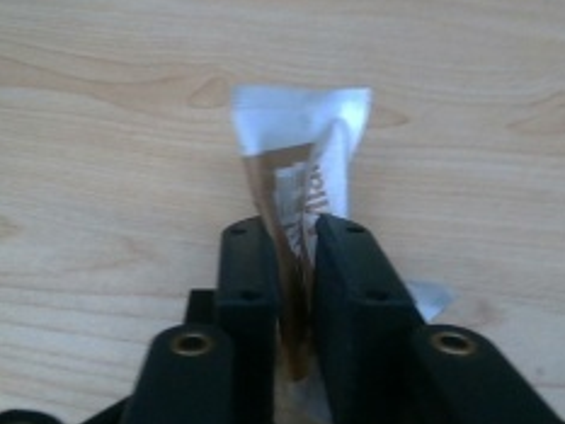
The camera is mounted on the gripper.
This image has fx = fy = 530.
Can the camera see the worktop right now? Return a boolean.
True

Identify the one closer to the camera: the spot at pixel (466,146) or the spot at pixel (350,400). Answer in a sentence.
Measured from the camera, the closer of the spot at pixel (466,146) and the spot at pixel (350,400) is the spot at pixel (350,400).

